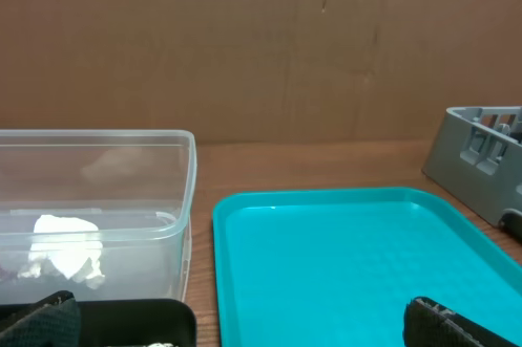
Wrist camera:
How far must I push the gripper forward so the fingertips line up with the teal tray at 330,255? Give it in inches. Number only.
8.9
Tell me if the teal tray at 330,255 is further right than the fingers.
yes
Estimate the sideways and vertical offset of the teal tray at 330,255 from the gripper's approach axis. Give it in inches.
3.6 right, 5.9 down
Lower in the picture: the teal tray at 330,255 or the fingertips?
the fingertips
